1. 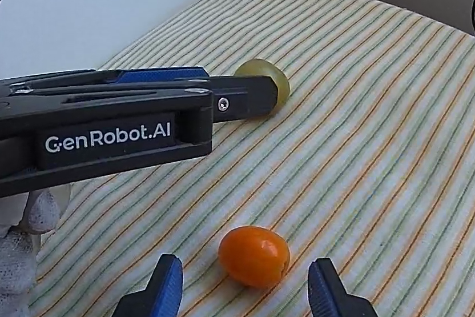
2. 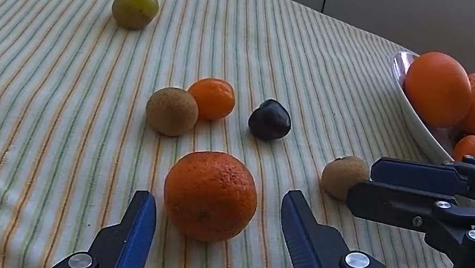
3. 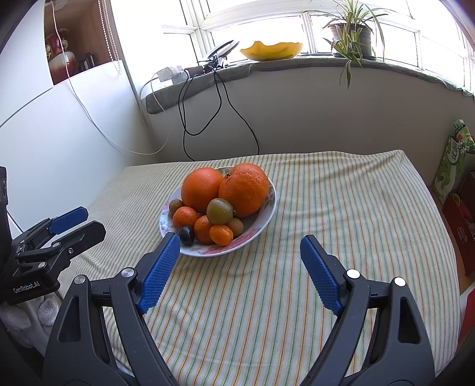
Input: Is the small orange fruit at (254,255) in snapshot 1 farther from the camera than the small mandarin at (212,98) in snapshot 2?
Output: No
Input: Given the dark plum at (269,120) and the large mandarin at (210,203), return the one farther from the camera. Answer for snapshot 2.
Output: The dark plum
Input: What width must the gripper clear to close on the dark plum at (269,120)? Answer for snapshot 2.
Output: Approx. 24 millimetres
